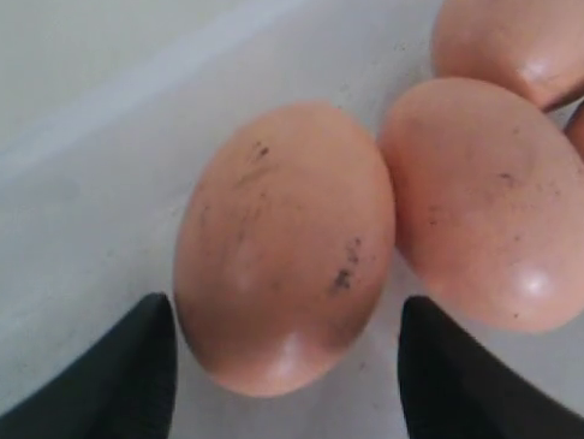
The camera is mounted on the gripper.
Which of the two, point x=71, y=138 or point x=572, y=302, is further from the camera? point x=71, y=138
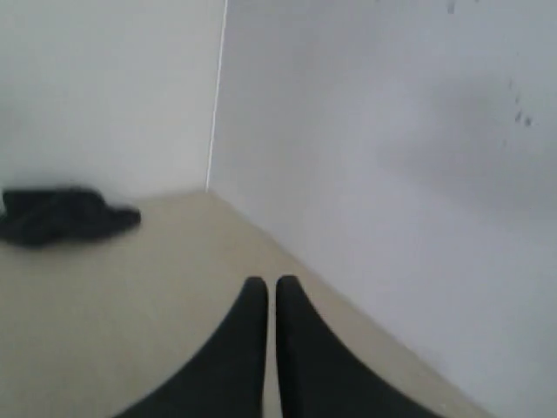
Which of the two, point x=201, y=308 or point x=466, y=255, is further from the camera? point x=201, y=308
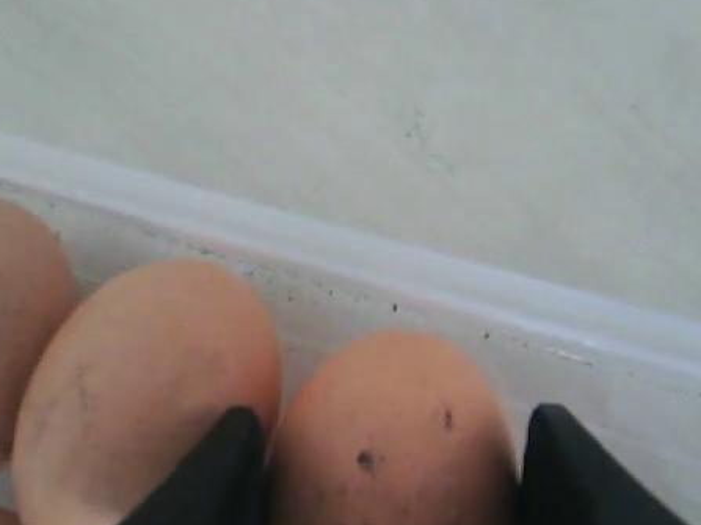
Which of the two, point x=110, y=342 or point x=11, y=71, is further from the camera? point x=11, y=71
